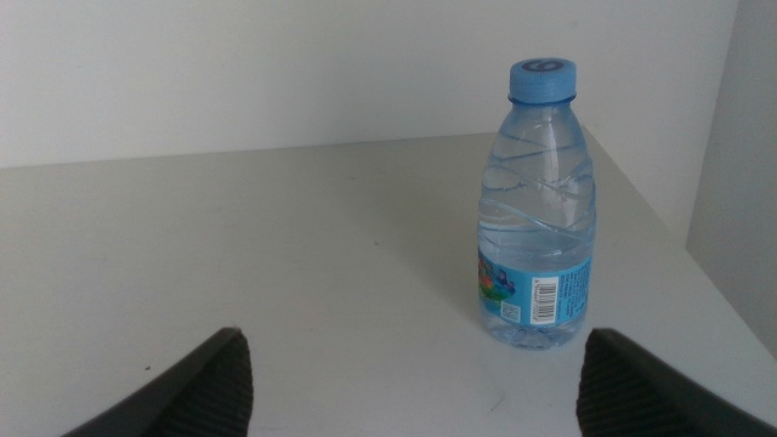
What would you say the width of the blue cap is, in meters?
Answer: 0.030
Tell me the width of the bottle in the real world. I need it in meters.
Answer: 0.061
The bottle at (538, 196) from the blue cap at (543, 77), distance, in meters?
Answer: 0.063
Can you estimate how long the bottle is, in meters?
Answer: 0.170
